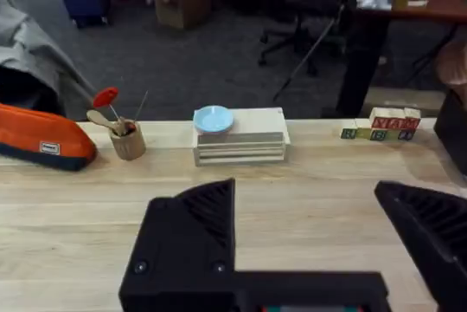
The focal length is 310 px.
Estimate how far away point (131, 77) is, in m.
2.500
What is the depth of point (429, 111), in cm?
198.6
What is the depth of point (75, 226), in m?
0.533
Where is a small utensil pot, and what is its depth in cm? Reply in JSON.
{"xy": [126, 138], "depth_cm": 60.2}
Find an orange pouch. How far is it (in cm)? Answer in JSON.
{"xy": [36, 137], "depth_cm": 59.5}
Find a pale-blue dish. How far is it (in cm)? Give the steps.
Pixel: (214, 119)
Edges: (193, 121), (233, 119)
Span in pixels = √((233 - 193)² + (121 - 119)²) = 40 px
Actual span ≈ 7.9 cm
Distance = focal length · actual span / span in pixels = 310 · 7.9 / 40 = 61.2 cm
